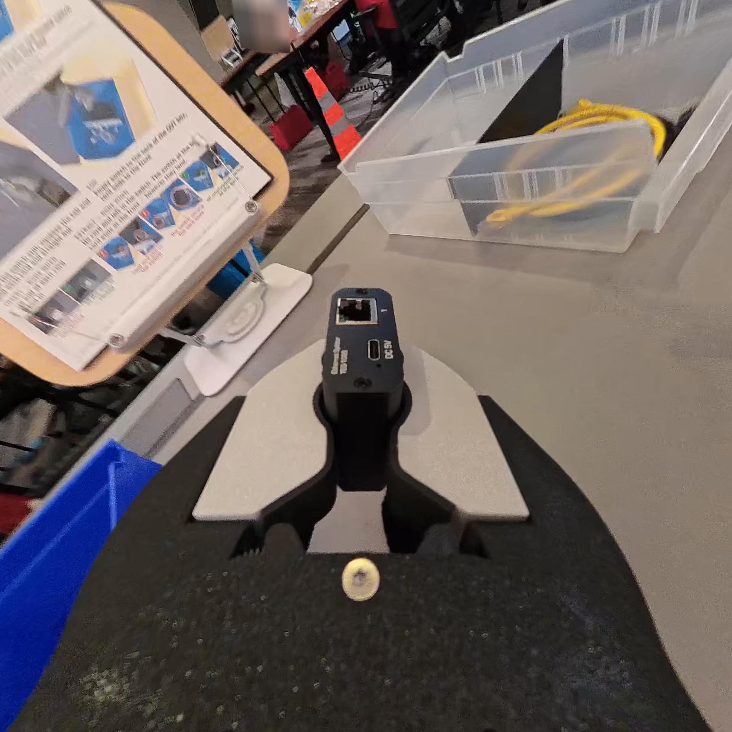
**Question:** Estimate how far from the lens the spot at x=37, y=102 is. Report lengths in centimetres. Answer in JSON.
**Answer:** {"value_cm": 28.5}

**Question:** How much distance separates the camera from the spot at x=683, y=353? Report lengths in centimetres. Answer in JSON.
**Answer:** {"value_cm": 18.4}

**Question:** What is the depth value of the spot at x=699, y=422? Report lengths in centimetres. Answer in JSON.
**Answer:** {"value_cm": 16.5}

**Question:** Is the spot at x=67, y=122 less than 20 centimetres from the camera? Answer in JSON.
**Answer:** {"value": false}

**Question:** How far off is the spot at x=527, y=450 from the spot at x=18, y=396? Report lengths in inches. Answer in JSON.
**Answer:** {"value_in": 119.8}

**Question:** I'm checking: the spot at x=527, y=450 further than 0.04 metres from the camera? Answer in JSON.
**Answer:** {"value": true}

